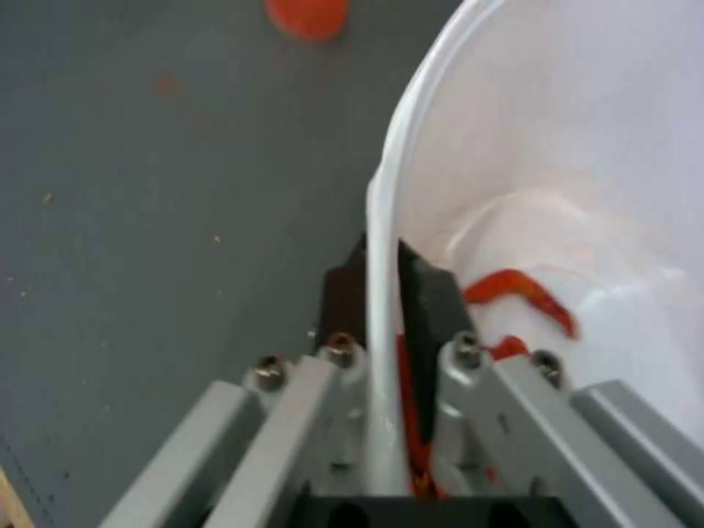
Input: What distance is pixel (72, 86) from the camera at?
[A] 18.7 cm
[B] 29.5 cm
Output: A
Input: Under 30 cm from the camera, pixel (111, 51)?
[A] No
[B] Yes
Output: B
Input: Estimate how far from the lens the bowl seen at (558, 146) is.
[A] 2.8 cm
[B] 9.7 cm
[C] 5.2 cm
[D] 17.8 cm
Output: D
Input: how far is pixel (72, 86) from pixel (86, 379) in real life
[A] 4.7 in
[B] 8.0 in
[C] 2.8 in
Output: A
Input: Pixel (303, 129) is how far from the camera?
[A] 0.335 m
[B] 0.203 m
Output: B
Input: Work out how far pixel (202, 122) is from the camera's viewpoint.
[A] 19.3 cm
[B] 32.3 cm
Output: A
